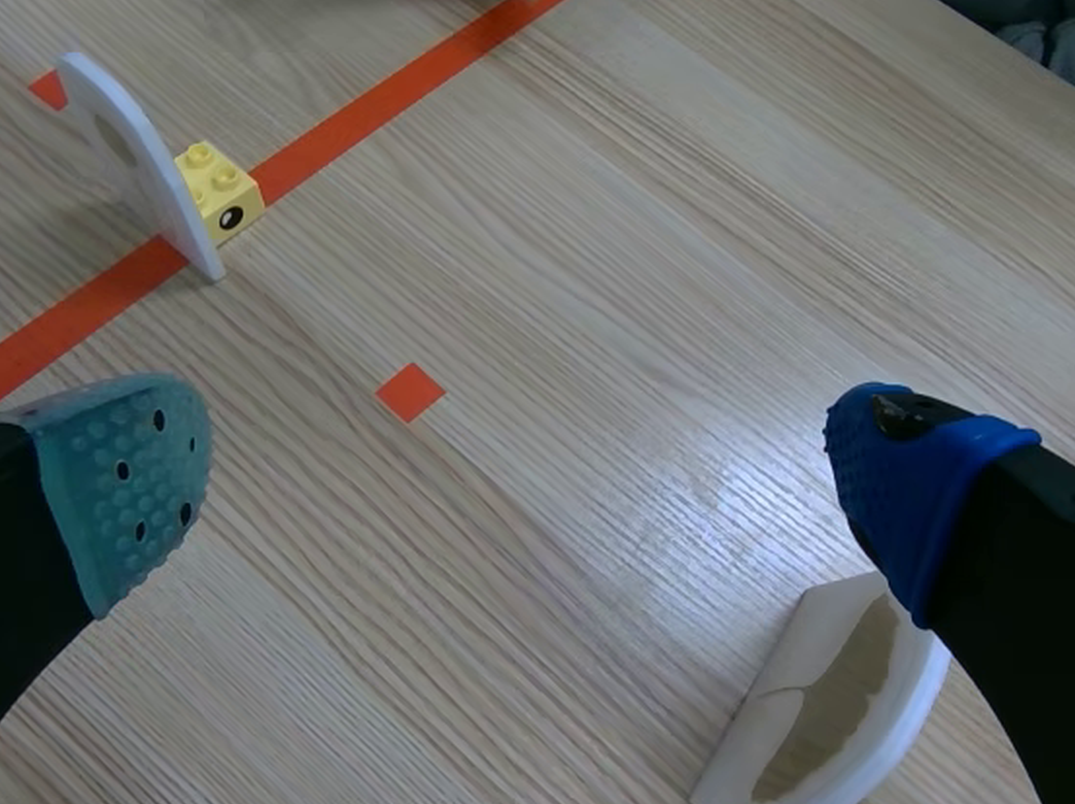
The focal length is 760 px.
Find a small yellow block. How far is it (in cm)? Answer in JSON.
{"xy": [224, 191], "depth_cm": 30.3}
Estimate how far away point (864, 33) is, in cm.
42.8
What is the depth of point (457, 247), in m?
0.333
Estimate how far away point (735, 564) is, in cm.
29.3
